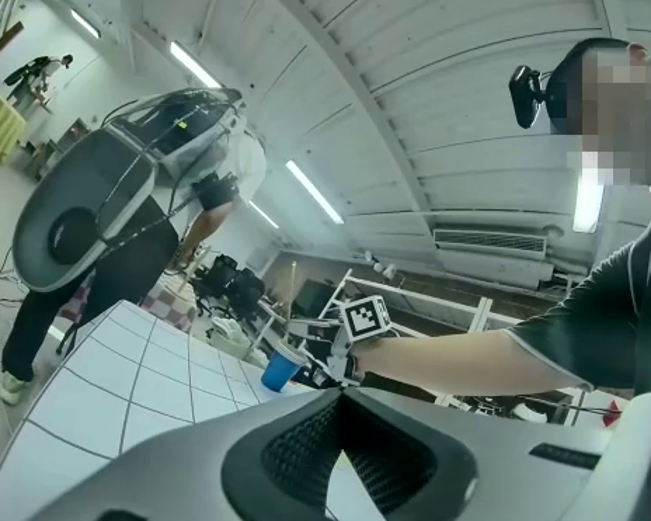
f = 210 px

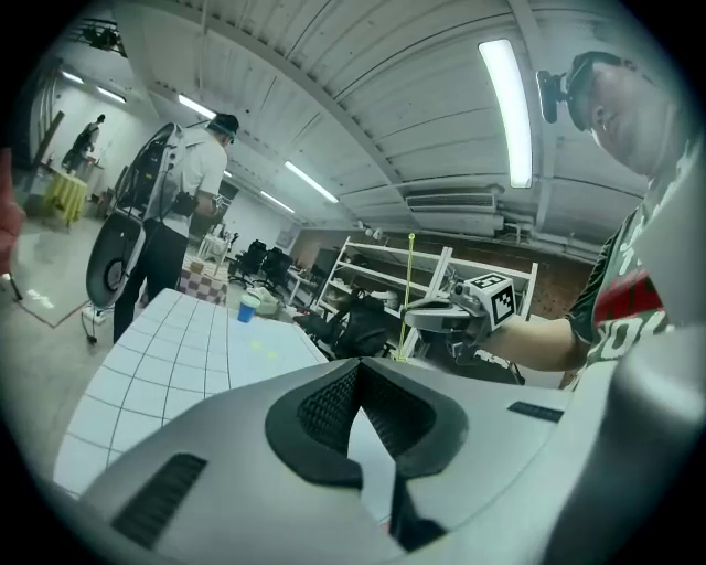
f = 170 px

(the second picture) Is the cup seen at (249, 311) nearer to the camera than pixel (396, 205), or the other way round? the cup seen at (249, 311)
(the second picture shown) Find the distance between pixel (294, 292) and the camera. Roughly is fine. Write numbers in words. thirteen feet
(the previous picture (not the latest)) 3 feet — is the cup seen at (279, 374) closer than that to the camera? yes
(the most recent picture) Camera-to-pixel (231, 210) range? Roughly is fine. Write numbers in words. fifteen feet
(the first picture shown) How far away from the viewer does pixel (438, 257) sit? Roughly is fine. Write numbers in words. nine feet
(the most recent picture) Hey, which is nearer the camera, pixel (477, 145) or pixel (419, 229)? pixel (477, 145)
